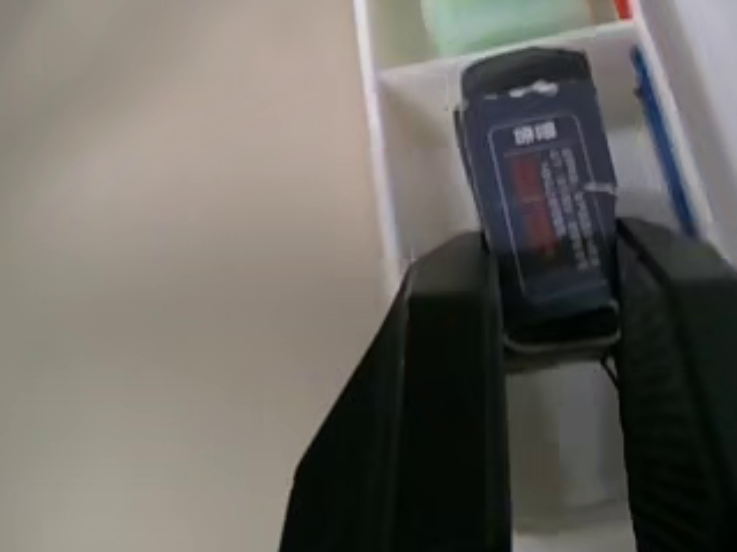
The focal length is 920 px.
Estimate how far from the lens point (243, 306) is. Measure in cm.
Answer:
About 13.2 centimetres from the camera.
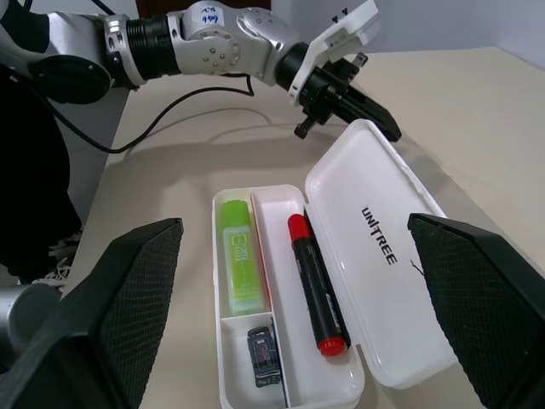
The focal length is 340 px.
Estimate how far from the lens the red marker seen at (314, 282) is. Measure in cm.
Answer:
About 24.2 centimetres from the camera.
